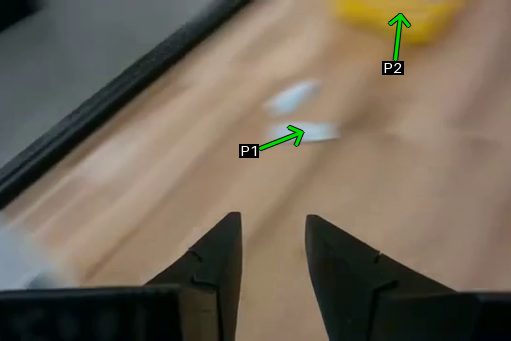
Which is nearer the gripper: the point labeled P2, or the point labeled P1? the point labeled P1
